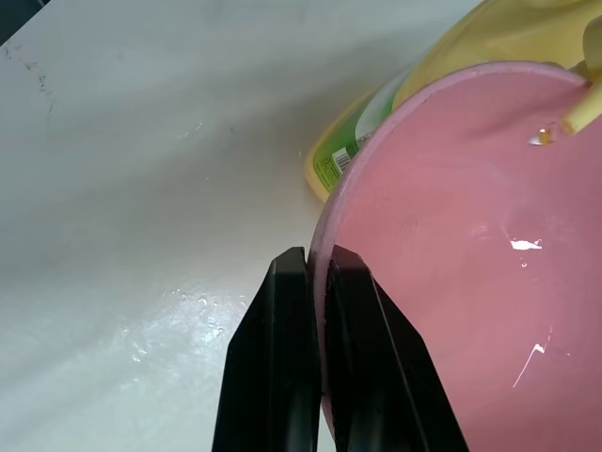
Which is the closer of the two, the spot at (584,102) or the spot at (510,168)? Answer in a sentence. Of the two, the spot at (584,102) and the spot at (510,168), the one nearest the camera is the spot at (584,102).
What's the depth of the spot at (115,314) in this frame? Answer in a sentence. Measured from the camera, the spot at (115,314) is 22.8 centimeters away.
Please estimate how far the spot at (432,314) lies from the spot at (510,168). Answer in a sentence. The spot at (432,314) and the spot at (510,168) sit about 6.0 centimeters from each other.
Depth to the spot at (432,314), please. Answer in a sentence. The distance between the lens and the spot at (432,314) is 13.7 centimeters.
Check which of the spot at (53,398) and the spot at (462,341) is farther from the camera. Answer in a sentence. Between the spot at (53,398) and the spot at (462,341), the more distant from the lens is the spot at (53,398).
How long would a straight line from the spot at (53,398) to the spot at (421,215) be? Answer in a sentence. The spot at (53,398) and the spot at (421,215) are 22.7 centimeters apart.
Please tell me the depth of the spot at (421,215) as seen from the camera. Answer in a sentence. The camera is separated from the spot at (421,215) by 13.0 centimeters.
